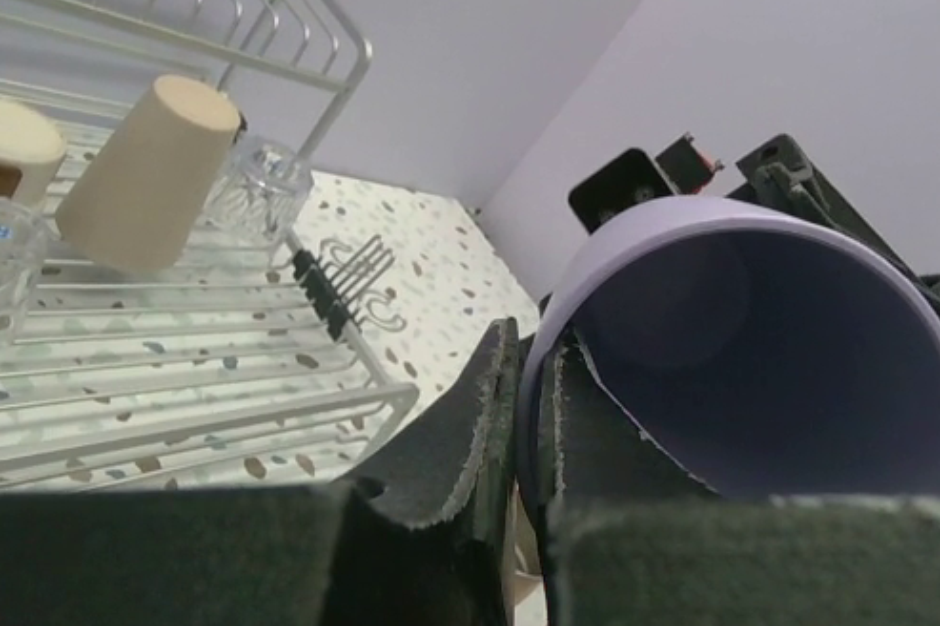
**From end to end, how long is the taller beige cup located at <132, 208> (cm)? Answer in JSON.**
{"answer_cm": 14.3}

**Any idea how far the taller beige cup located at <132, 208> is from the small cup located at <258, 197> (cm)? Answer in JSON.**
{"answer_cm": 9.1}

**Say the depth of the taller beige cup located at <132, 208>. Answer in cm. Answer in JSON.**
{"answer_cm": 50.6}

